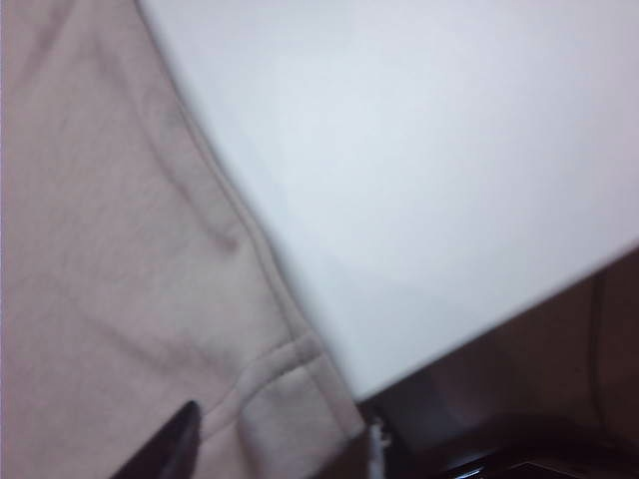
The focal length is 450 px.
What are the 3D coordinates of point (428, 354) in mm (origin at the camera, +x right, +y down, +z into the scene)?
(23, 25, 99)

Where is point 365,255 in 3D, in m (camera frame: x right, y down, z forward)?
(0.010, 0.004, 0.107)

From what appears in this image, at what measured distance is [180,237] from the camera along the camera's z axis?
14.0 centimetres

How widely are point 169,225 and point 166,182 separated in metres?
0.01

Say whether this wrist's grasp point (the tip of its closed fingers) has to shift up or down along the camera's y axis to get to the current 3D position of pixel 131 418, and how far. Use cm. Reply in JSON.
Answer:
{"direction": "down", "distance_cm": 2.4}

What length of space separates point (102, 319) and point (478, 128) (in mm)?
141

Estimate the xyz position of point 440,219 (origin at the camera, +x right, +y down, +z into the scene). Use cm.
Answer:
(2.5, -0.4, 9.7)

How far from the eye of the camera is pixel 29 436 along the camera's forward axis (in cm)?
19.0

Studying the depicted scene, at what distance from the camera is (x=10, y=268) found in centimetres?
19.9

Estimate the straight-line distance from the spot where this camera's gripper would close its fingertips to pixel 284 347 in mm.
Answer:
22

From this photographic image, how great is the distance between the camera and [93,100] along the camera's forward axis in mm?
163

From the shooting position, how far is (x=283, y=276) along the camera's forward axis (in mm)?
120

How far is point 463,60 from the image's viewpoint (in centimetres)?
9.4

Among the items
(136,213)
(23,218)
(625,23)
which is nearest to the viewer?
(625,23)

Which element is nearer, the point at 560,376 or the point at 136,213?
the point at 136,213

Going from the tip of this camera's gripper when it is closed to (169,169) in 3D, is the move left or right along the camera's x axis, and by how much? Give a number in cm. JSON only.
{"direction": "left", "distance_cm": 3.9}

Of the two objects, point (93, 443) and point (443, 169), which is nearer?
point (443, 169)

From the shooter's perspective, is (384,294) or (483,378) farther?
(483,378)

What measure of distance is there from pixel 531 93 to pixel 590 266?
0.03 m

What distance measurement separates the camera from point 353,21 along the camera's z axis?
10.7 centimetres

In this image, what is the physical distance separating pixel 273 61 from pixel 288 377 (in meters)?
0.08

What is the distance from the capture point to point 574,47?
8.3 cm

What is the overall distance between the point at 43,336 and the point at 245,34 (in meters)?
0.14

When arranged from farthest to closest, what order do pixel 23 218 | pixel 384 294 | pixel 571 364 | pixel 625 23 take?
pixel 571 364
pixel 23 218
pixel 384 294
pixel 625 23

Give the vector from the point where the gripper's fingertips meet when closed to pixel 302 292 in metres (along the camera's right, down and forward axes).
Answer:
(0.003, -0.023, 0.021)

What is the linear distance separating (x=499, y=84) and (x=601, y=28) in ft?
0.06

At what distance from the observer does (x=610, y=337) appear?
2.337ft
